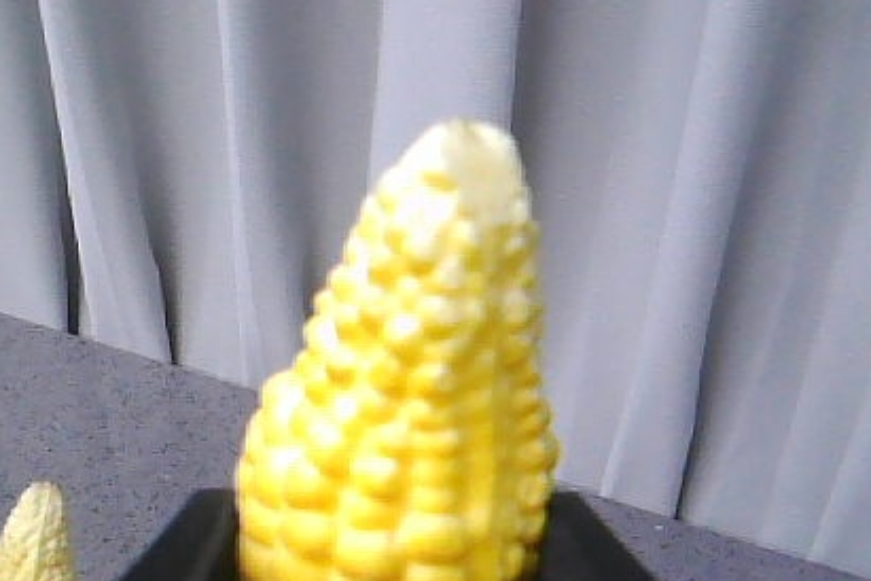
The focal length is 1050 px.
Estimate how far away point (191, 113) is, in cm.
66.2
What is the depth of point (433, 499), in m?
0.10
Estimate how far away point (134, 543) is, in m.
0.64
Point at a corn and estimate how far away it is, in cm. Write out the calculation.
Position in the image: (393, 478)
Edges: (235, 480), (548, 492)
Apparent size = √((548 − 235)² + (492 − 480)²) = 313 px
Real size ≈ 3.1 cm
Distance = focal length × real size / apparent size = 1050 × 3.1 / 313 = 10.4 cm
